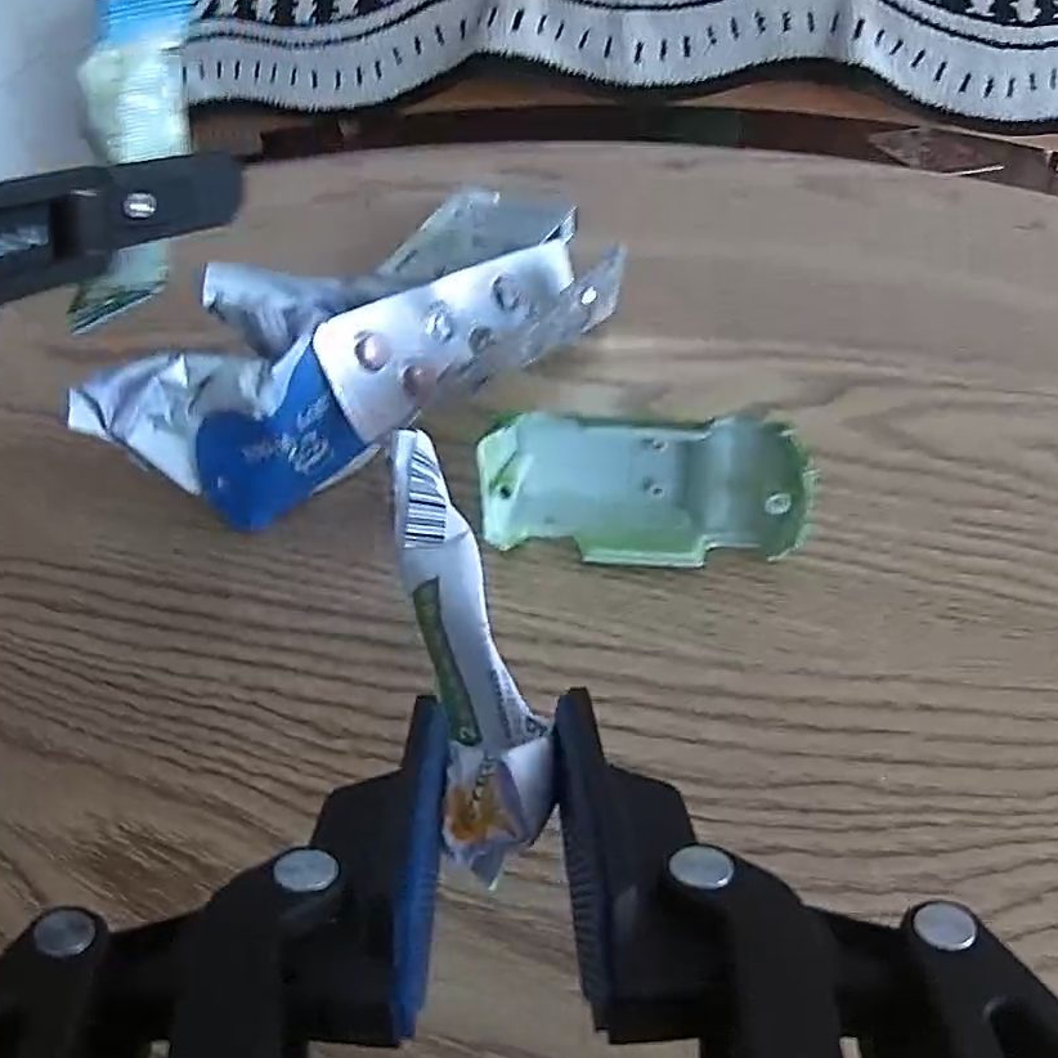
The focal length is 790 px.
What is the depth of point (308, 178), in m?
0.400
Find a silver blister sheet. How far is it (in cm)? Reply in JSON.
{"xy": [487, 318], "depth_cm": 21.7}
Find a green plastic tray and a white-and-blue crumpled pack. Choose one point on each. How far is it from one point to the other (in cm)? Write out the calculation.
Green plastic tray: pixel (648, 492), depth: about 19.2 cm
White-and-blue crumpled pack: pixel (242, 434), depth: about 20.0 cm
Gap across the image: about 10.6 cm
Depth gap = 20.0 - 19.2 = 0.8 cm
Straight-line distance = sqrt(gap across the image^2 + depth gap^2) = sqrt(10.6^2 + 0.8^2) = 10.6 cm
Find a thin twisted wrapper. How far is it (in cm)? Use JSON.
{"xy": [454, 601], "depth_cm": 12.3}
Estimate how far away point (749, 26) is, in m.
0.765
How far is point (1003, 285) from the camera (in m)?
0.261
